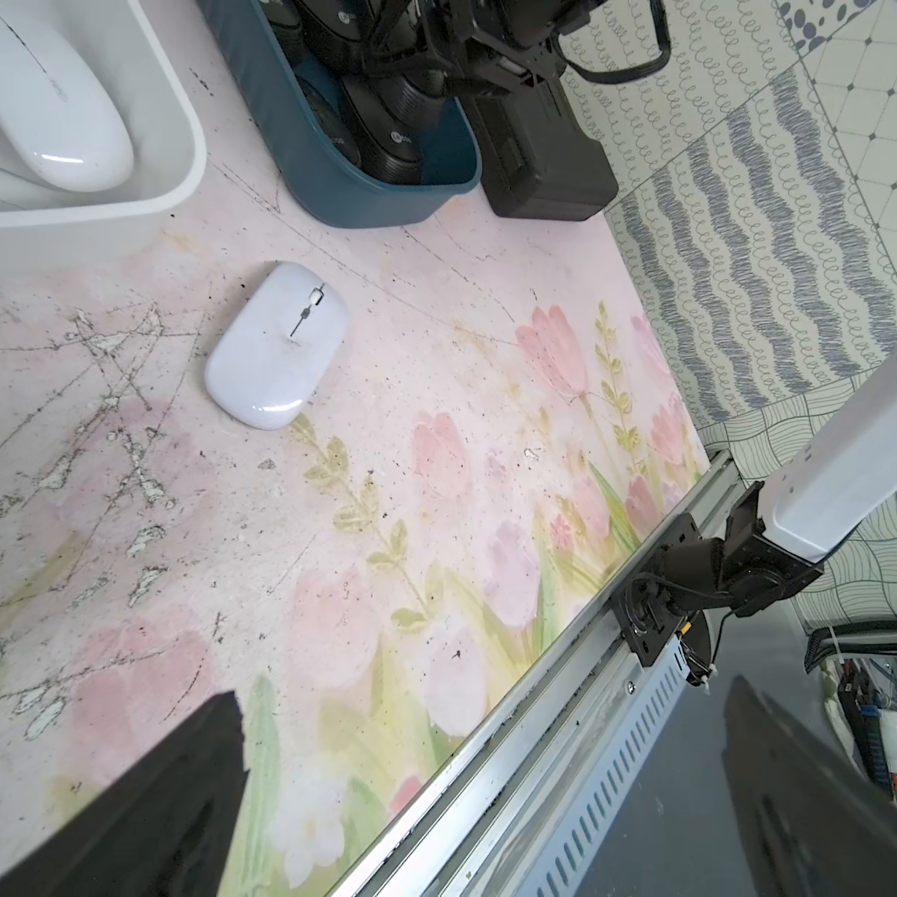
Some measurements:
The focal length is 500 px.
forward TCP travel left to the white mouse at pixel 270,359:
8in
side shift to align with the white mouse at pixel 270,359:
5in to the left
